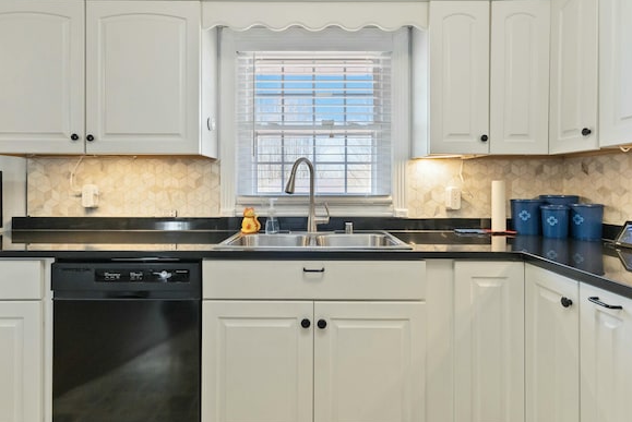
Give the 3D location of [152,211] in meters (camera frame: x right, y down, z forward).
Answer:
(-0.90, 0.00, 2.41)

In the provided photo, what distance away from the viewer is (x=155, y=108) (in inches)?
80.9

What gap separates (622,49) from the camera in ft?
5.30

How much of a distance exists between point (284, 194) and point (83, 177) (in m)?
1.11

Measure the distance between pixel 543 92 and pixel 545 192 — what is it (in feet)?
2.04

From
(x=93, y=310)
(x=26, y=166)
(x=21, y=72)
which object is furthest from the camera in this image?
(x=26, y=166)

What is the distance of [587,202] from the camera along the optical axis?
7.41ft

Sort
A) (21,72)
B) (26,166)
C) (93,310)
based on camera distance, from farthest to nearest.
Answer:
(26,166), (21,72), (93,310)

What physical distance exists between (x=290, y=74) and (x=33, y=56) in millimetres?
1263

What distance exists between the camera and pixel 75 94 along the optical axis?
2.04 metres

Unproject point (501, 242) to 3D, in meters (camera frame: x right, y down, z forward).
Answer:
(0.84, 0.14, 1.99)

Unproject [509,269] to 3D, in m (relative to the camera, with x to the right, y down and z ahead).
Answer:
(0.77, 0.23, 1.75)

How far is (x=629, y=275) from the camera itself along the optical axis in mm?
1290

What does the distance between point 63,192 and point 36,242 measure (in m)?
0.51

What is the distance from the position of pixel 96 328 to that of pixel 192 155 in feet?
2.99

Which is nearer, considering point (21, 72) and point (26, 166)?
point (21, 72)

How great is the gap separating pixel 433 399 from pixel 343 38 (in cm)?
187

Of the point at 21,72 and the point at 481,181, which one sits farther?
the point at 481,181

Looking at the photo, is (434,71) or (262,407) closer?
(262,407)

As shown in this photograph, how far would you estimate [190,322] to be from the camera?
1.73 m

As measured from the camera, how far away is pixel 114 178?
7.84 feet

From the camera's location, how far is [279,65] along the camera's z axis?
2.46 meters

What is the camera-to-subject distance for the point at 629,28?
5.19 ft
